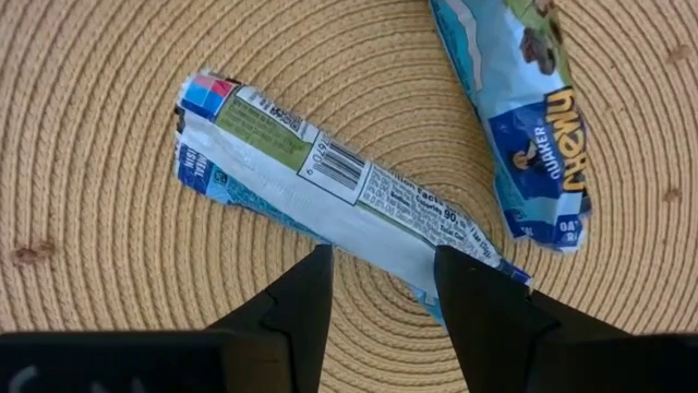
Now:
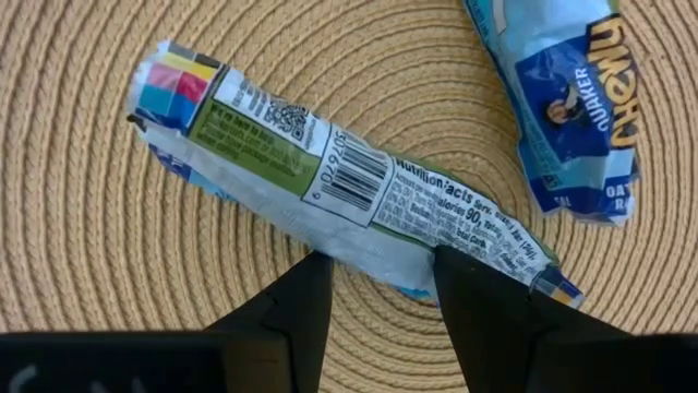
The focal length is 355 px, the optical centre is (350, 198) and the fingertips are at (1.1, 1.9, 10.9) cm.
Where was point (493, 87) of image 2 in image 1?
[474, 130]
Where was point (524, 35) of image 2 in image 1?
[495, 97]
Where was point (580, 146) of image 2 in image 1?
[538, 189]
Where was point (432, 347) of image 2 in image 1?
[414, 349]
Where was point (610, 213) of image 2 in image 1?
[562, 244]
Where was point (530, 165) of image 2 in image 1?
[503, 199]
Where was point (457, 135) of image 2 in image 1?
[442, 170]
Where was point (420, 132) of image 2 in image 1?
[410, 167]
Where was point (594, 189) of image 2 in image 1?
[549, 224]
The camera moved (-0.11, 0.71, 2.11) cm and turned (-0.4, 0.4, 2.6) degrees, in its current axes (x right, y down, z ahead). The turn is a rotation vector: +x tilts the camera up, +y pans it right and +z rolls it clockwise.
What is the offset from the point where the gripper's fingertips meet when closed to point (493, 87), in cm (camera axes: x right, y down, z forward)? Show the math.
In image 1: (474, 130)
Lens distortion: small
With the camera's turn undone = (474, 130) rotated by (0.4, -0.4, -2.6) degrees = (468, 122)
Shift in y = 122 - 87 = 35 px
Pixels from centre = 122 - 198 = -76 px
Depth = (focal length × move down - pixels from centre × move ahead) / shift = (355 × 0.71 - (-76) × 2.11) / 35 = (252.05 - (-160.36)) / 35 = 412.41 / 35 = 11.8 cm
Right of the camera = (x - centre x) × depth / focal length = (493 - 350) × 11.8 / 355 = 4.8 cm
Down from the camera = (y - centre y) × depth / focal length = (87 - 198) × 11.8 / 355 = -3.7 cm
Offset = (right, down, depth) - fingertips = (4.8, -3.7, 11.8) - (1.1, 1.9, 10.9) = (3.7, -5.6, 0.9) cm
Between the fingers? no
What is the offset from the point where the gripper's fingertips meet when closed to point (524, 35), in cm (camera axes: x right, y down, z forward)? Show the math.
In image 1: (495, 97)
Lens distortion: small
With the camera's turn undone = (495, 97) rotated by (0.4, -0.4, -2.6) degrees = (488, 88)
Shift in y = 88 - 35 = 53 px
Pixels from centre = 88 - 198 = -110 px
Depth = (focal length × move down - pixels from centre × move ahead) / shift = (355 × 0.71 - (-110) × 2.11) / 53 = (252.05 - (-232.1)) / 53 = 484.15 / 53 = 9.1 cm
Right of the camera = (x - centre x) × depth / focal length = (524 - 350) × 9.1 / 355 = 4.5 cm
Down from the camera = (y - centre y) × depth / focal length = (35 - 198) × 9.1 / 355 = -4.2 cm
Offset = (right, down, depth) - fingertips = (4.5, -4.2, 9.1) - (1.1, 1.9, 10.9) = (3.4, -6.1, -1.8) cm
Between the fingers? no
